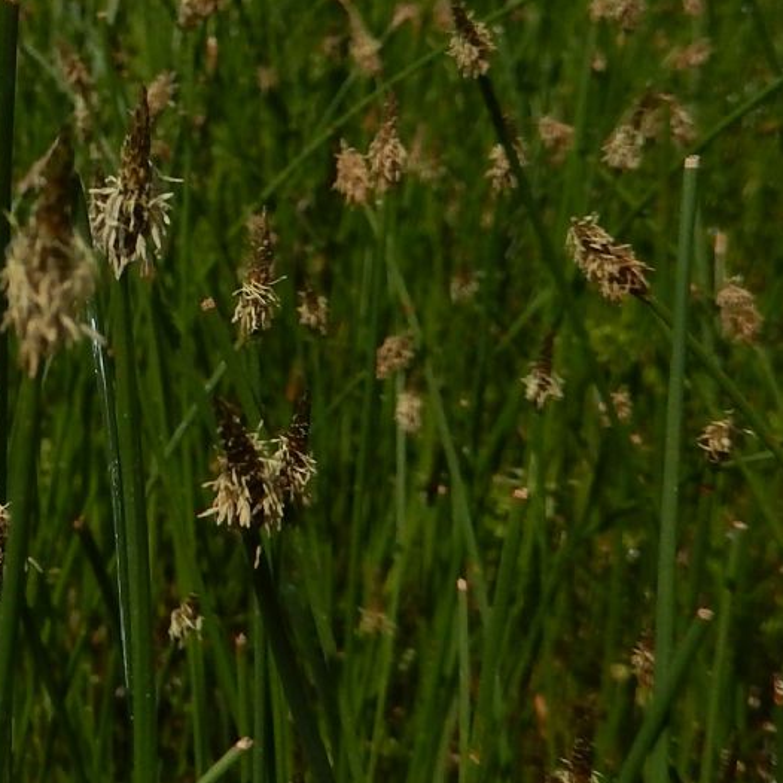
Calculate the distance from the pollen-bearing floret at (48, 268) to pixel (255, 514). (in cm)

3.3 cm

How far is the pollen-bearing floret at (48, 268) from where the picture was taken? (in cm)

15.5 cm

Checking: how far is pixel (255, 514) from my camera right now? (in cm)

17.7 cm

